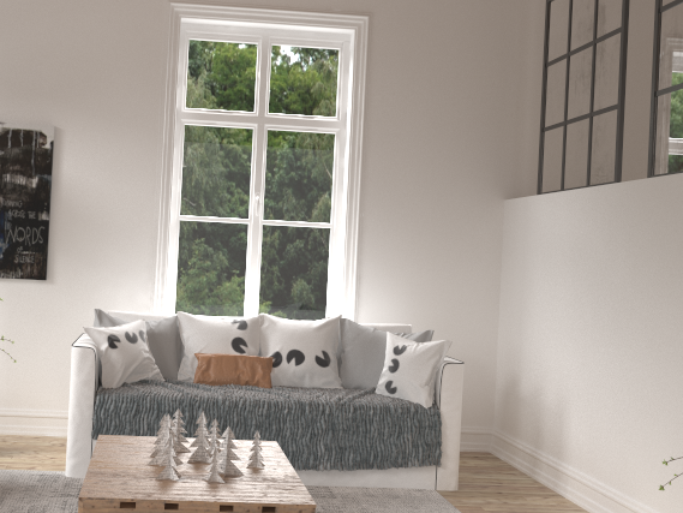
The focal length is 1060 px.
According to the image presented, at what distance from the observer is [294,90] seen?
659cm

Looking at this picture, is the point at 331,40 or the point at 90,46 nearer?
the point at 90,46

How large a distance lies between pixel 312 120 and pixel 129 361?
209 centimetres

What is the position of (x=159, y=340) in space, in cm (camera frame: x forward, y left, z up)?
(555, 96, -44)

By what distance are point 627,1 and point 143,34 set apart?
2715 mm

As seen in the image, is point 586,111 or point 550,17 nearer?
point 586,111

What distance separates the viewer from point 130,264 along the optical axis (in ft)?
20.4

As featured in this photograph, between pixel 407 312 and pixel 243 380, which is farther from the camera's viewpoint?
pixel 407 312

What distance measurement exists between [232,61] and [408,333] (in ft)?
6.77

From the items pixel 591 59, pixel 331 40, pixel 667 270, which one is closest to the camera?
pixel 667 270

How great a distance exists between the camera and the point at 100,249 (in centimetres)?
618

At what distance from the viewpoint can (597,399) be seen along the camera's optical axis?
16.8 ft

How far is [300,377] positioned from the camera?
559 centimetres

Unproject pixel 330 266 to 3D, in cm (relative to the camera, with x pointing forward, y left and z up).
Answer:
(661, 7, -6)

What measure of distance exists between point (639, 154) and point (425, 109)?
4.48 ft

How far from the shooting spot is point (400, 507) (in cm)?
490

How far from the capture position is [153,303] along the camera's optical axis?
20.4 ft

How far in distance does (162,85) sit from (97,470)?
3.01m

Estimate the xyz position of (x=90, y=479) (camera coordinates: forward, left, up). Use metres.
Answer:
(3.66, 0.87, -0.78)

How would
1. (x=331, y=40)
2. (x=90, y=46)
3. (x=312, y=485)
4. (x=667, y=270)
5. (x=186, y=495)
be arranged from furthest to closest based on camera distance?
(x=331, y=40) > (x=90, y=46) > (x=312, y=485) > (x=667, y=270) > (x=186, y=495)

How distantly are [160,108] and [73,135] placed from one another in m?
0.53

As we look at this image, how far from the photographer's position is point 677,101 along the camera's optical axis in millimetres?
4759

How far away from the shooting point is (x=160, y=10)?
6.24 m
